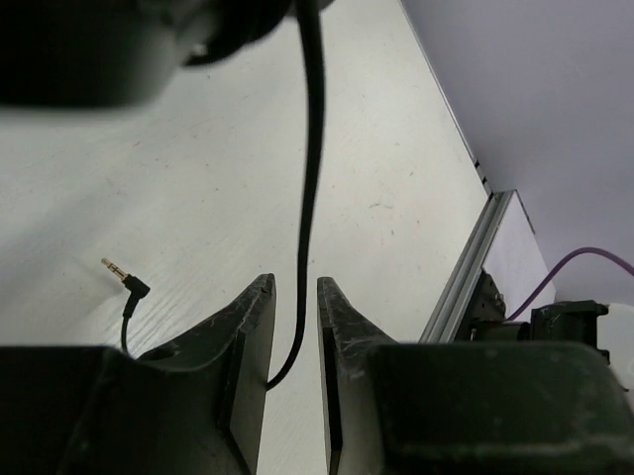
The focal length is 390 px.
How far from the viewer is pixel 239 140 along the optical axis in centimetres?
28.6

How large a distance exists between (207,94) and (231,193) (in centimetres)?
7.2

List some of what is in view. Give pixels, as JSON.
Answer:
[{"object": "cord", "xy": [315, 148]}]

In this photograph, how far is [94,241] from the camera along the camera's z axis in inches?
8.36

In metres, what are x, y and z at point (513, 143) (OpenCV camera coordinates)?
(0.305, -0.146, 0.577)

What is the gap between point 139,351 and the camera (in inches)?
8.66

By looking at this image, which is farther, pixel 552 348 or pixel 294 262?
pixel 294 262

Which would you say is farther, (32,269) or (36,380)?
(32,269)

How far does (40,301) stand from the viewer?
0.192 meters

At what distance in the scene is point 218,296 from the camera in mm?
258

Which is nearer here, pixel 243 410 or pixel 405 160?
pixel 243 410

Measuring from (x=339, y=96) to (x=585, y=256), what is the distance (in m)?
0.533

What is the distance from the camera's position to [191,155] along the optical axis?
0.259 meters

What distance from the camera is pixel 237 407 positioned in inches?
2.98

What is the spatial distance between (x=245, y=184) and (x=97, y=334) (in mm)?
138

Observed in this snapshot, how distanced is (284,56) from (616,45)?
401 millimetres

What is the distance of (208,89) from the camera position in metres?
0.274

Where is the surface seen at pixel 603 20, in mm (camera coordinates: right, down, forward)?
(335, -252, 439)
